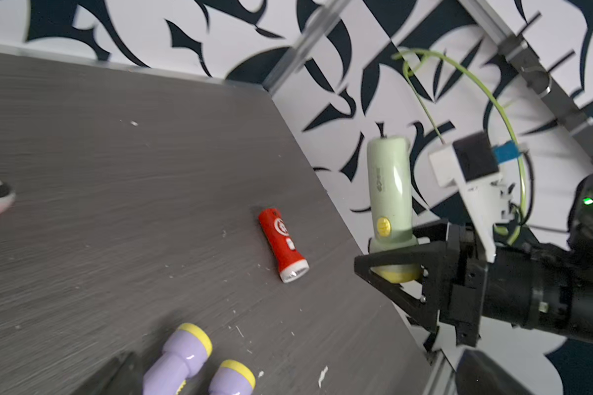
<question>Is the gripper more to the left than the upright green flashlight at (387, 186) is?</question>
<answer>yes</answer>
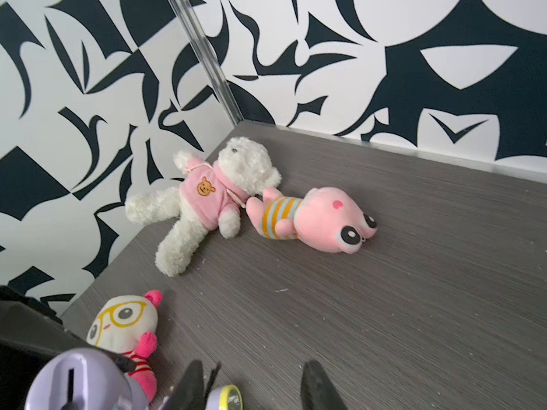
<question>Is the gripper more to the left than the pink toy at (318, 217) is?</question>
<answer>yes</answer>
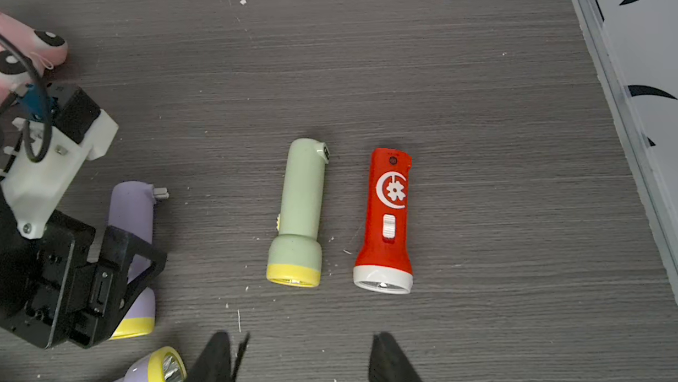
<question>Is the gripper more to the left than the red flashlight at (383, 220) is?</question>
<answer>yes</answer>
